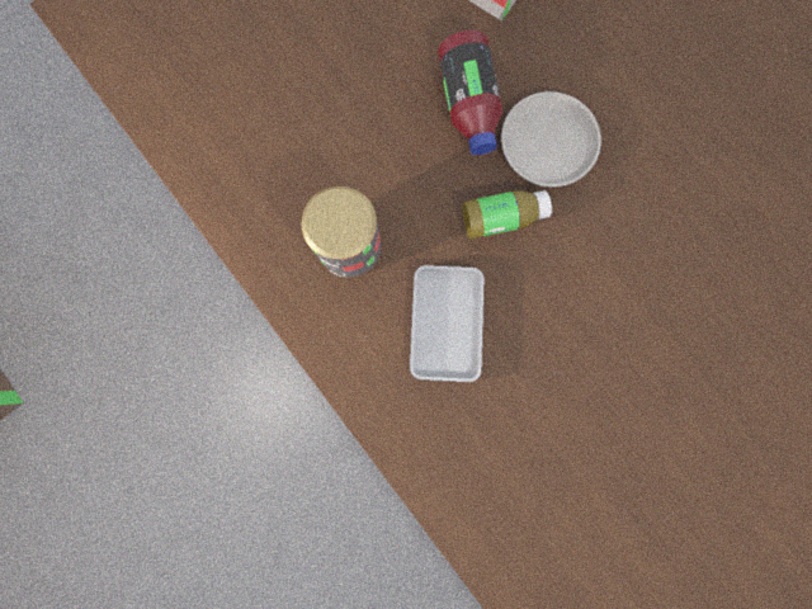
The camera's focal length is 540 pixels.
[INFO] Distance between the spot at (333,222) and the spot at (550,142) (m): 0.296
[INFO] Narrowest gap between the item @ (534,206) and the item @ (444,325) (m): 0.035
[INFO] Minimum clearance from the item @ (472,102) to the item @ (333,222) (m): 0.139
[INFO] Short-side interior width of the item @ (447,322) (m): 0.073
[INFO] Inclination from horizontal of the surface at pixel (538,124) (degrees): 0
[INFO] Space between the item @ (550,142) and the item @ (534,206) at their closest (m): 0.009
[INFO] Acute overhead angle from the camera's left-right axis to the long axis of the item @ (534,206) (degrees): 12
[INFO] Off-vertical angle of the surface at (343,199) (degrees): 90
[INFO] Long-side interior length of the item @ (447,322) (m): 0.122
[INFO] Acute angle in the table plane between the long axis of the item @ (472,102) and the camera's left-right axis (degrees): 80
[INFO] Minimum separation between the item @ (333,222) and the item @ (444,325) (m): 0.048
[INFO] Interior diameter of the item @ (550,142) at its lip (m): 0.111
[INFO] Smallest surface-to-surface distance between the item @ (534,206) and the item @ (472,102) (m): 0.054
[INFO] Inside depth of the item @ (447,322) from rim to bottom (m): 0.018
